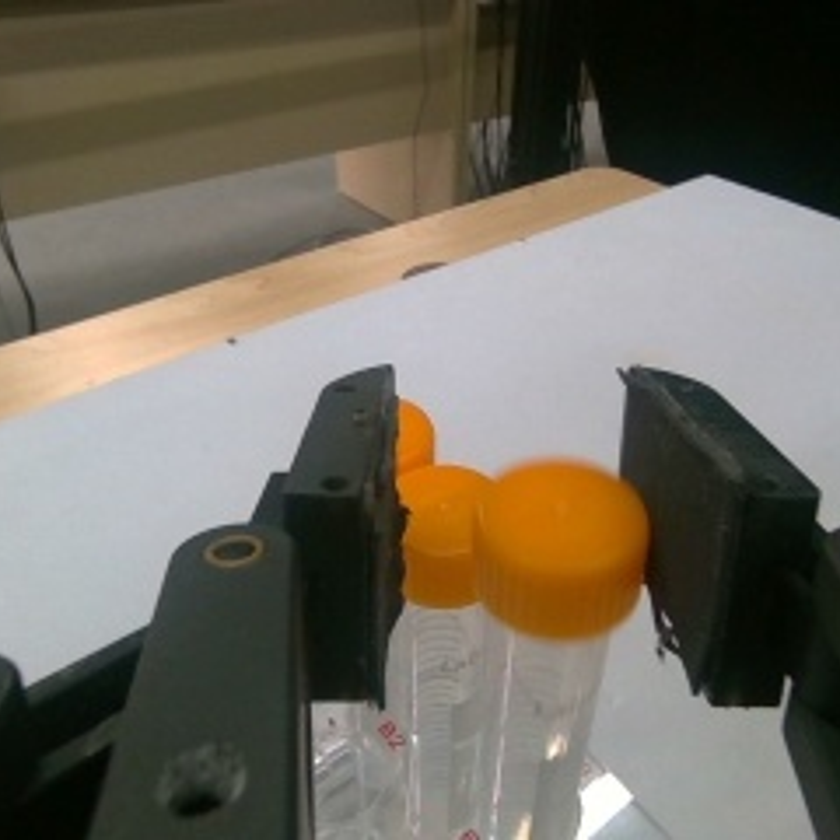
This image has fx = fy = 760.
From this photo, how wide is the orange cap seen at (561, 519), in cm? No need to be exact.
2 cm or so.
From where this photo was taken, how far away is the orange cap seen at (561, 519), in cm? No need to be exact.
Somewhere near 9 cm.
